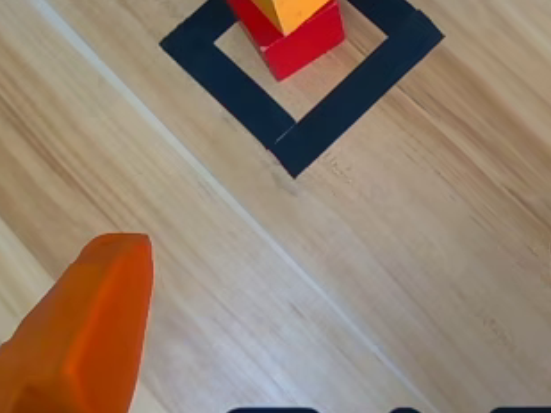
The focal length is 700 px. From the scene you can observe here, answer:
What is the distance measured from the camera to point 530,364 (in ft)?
1.002

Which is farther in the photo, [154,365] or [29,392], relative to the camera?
[154,365]

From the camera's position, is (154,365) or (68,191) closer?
(154,365)

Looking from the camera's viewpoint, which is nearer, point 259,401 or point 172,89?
point 259,401

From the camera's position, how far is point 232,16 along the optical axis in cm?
36.1

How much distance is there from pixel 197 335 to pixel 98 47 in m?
0.158

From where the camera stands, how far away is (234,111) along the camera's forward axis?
351mm

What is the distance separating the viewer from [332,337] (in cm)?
32.3

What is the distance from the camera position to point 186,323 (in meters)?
0.335

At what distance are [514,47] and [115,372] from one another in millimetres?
278

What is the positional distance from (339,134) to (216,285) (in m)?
0.094

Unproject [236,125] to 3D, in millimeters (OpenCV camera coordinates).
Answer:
(-19, -40, 350)

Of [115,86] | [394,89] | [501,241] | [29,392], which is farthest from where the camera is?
[115,86]

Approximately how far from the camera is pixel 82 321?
11.2cm

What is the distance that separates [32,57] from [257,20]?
13.4cm

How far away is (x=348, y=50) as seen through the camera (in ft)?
1.139

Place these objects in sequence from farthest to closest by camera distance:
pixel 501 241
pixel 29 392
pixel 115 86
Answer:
pixel 115 86
pixel 501 241
pixel 29 392

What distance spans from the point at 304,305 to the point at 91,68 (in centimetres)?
16.5

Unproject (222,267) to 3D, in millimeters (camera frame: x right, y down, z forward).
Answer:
(-25, 29, 337)

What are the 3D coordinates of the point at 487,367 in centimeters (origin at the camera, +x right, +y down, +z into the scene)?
(9.6, 7.3, 30.8)

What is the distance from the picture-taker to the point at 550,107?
1.066 ft

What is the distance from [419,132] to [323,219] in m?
0.063

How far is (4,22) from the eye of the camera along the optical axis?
382 millimetres
